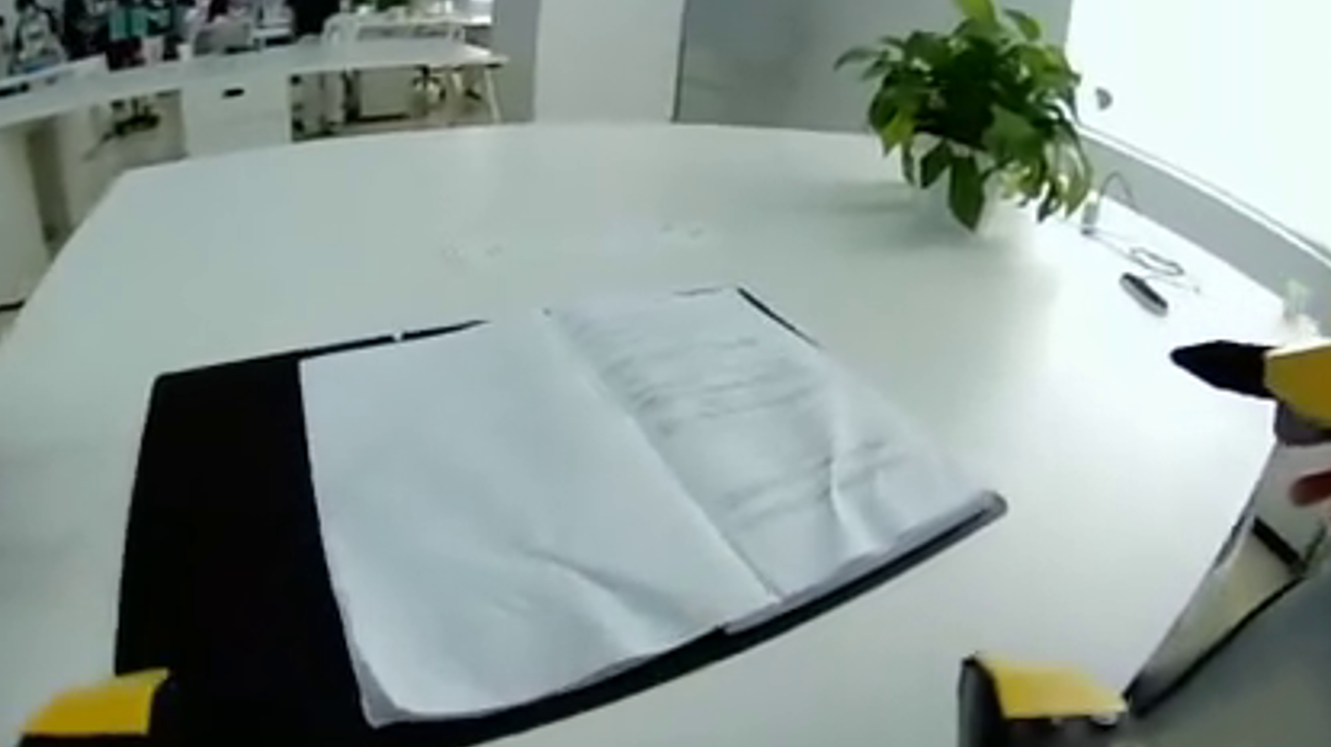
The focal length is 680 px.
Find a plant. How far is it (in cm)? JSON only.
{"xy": [973, 107], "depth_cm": 75.2}
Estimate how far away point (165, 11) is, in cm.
403.2
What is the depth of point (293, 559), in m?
0.303
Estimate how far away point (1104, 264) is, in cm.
86.4
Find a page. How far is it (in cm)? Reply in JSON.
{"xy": [517, 549], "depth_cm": 31.6}
